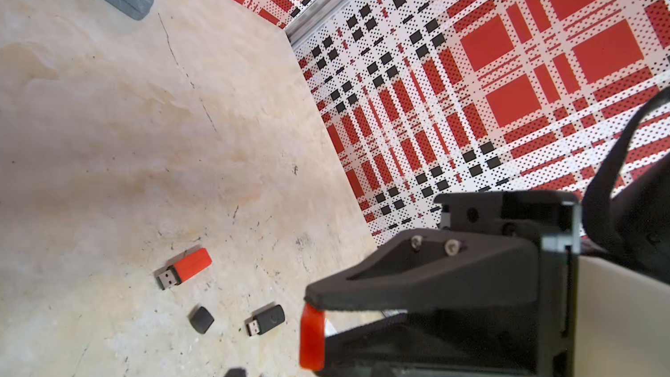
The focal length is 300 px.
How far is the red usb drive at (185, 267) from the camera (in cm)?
26.2
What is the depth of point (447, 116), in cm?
62.7
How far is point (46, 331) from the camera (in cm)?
18.0
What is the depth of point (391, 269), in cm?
13.7
